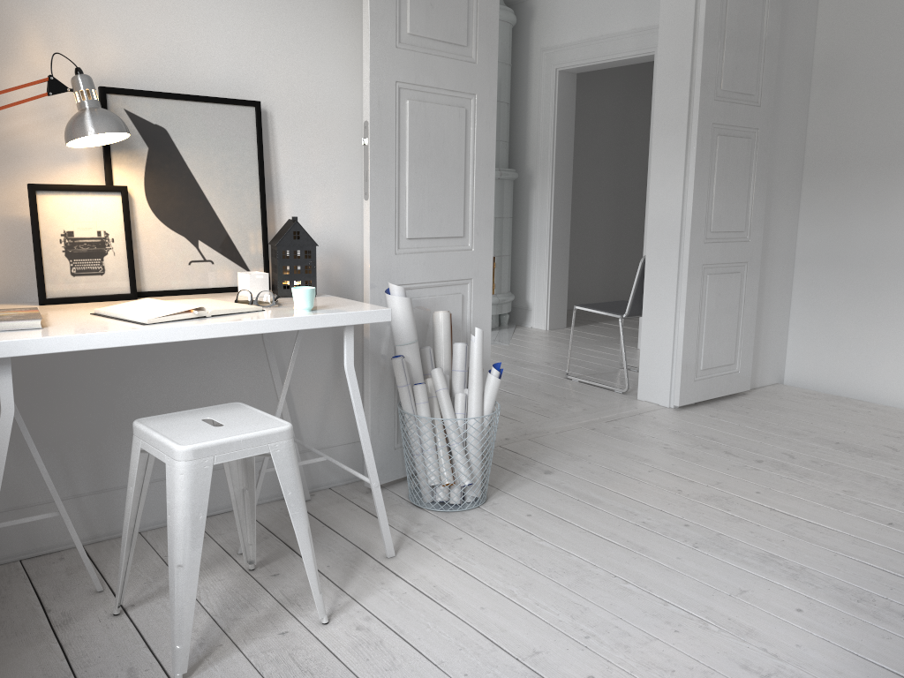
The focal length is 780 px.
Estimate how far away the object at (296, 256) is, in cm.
246.8
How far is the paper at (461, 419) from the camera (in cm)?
286.7
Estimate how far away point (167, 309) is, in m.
2.058
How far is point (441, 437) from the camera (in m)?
2.800
